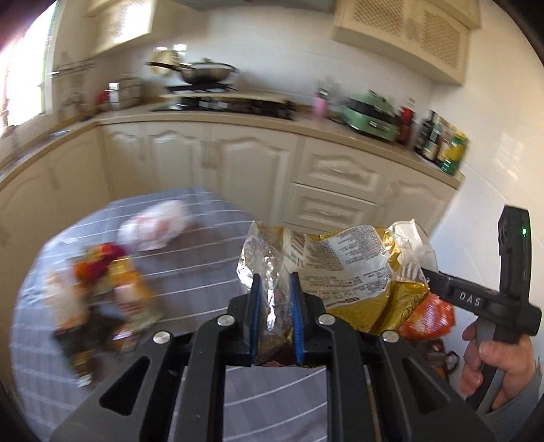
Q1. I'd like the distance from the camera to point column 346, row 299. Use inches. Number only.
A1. 4.6

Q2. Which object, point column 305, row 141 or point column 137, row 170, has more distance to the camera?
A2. point column 137, row 170

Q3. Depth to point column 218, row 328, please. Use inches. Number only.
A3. 2.8

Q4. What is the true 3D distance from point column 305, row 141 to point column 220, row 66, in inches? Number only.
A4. 25.9

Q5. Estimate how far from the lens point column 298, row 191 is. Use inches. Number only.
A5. 36.9

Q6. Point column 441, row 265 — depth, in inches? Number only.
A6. 31.3

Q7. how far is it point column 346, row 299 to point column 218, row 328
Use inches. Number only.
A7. 3.1

